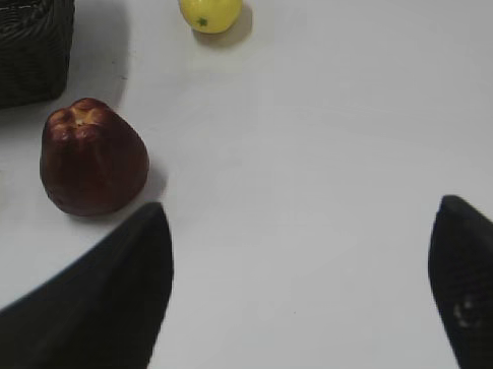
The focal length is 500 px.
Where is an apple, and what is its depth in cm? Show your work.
Location: (94, 155)
Edge pixels: (66, 108), (114, 210)
Size in the image = sqrt((114 - 66)**2 + (210 - 108)**2) = 113 px
True size ~ 7.8 cm
Distance = focal length * true size / size in the image = 500 * 7.8 / 113 = 34.5 cm
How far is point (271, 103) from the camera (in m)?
0.44
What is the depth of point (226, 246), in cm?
35.6
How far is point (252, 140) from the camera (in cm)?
41.4
